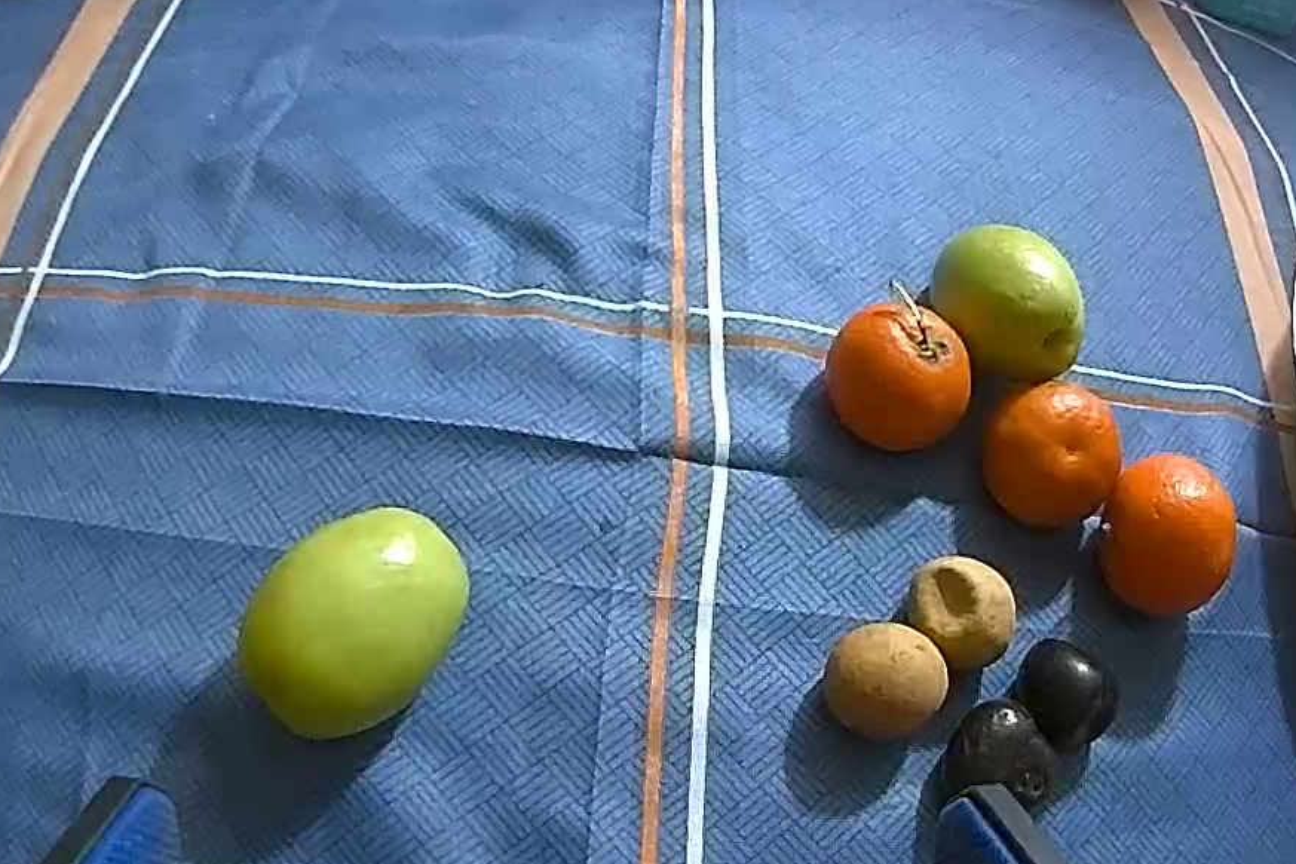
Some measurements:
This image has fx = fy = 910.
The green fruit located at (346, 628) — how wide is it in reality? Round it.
5 centimeters.
